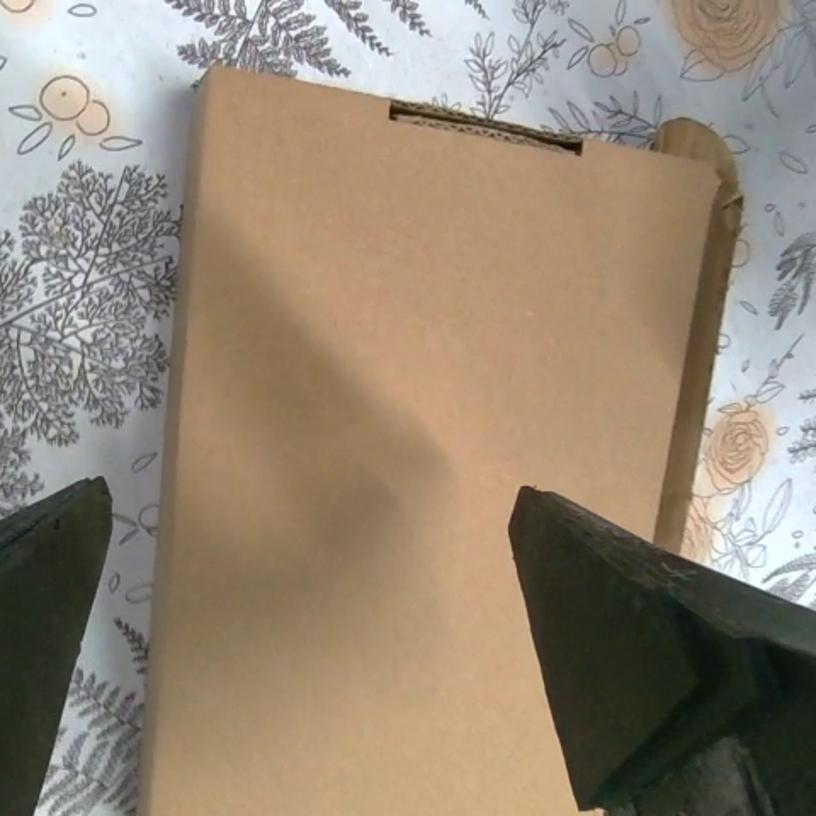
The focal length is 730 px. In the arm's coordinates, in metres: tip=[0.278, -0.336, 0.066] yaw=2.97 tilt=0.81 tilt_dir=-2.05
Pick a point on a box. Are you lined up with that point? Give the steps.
Box: pixel (451, 272)
Going straight down, the gripper lands at: (282, 488)
Error right in the image ≈ 0.040 m
Error up in the image ≈ 0.050 m
Image right, in the arm's axes = (cos(yaw), sin(yaw)) = (cos(2.97), sin(2.97)) = (-0.985, 0.171)
Image up, in the arm's axes = (-sin(yaw), cos(yaw)) = (-0.171, -0.985)
Move = error right * image right + error up * image up = 0.040 * (-0.985, 0.171) + 0.050 * (-0.171, -0.985) = (-0.048, -0.042) m
New position = tip + move = (0.278, -0.336) + (-0.048, -0.042) = (0.230, -0.378) m
Distance to move = sqrt((-0.048)^2 + (-0.042)^2) = 0.064 m
Lined up (within 0.02 m)? 0.064 >= 0.02, so no
